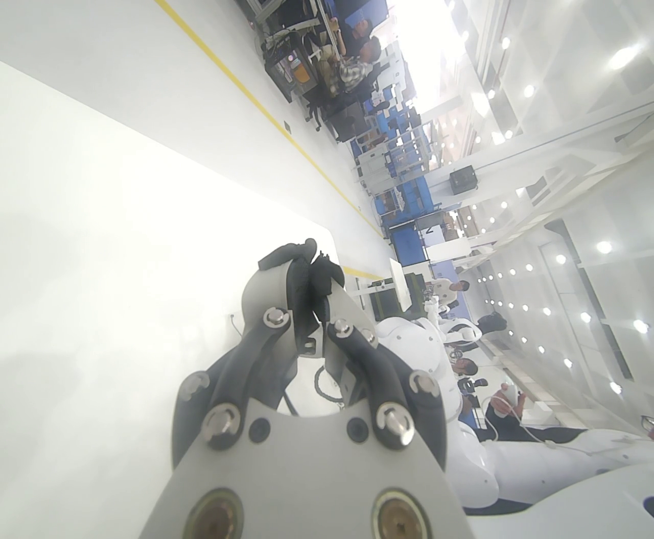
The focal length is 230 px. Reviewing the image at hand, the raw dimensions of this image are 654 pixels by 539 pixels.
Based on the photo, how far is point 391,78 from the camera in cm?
400.1

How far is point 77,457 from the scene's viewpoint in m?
0.21

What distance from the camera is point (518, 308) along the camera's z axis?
609.6cm

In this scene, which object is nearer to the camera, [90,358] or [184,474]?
[184,474]

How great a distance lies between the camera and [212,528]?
0.05 m

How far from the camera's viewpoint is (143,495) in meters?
0.24

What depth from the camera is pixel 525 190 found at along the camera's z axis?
206.30 inches

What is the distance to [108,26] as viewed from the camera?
1.08 meters

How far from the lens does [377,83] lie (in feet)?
13.18

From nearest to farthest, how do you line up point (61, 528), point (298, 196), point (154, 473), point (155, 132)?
point (61, 528) → point (154, 473) → point (155, 132) → point (298, 196)

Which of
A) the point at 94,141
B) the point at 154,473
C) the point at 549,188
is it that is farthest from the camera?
the point at 549,188

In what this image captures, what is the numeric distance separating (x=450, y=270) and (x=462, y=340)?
170.98 inches

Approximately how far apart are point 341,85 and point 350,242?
2190mm

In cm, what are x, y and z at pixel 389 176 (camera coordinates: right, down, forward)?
(173.4, -212.0, 529.8)

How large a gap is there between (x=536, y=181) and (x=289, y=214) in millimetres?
6489

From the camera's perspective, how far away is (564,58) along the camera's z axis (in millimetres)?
3846

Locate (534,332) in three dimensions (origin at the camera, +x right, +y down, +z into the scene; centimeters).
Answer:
(561.7, 164.1, 582.8)

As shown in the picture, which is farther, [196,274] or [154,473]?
[196,274]

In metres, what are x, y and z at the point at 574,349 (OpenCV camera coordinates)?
(5.715, 1.796, 5.017)

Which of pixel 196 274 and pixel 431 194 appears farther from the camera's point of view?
pixel 431 194

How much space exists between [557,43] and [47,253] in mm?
6810

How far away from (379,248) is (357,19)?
3673mm

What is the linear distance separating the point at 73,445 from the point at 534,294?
803.6cm
